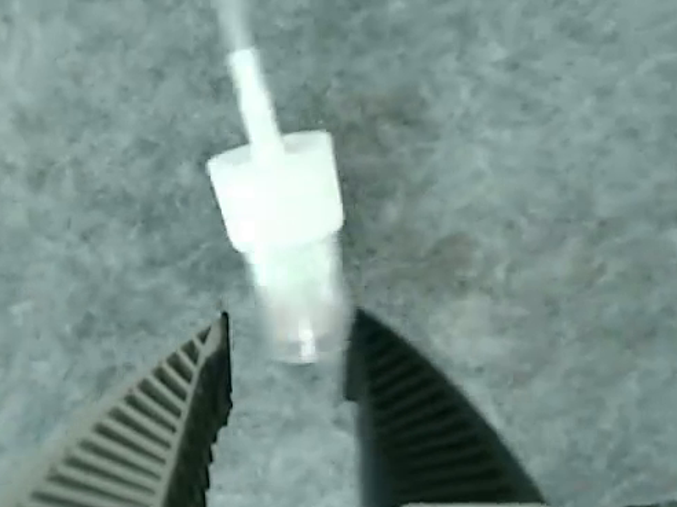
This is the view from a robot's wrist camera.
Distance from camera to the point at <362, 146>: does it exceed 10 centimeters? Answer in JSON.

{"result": true}

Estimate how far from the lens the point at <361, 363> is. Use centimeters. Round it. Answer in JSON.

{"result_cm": 11}

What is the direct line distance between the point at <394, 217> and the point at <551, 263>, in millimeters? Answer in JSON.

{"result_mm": 37}

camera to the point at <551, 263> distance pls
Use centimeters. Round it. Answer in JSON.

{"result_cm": 14}

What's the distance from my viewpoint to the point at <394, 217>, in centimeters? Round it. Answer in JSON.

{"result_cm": 13}

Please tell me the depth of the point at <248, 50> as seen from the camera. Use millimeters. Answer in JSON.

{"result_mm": 120}

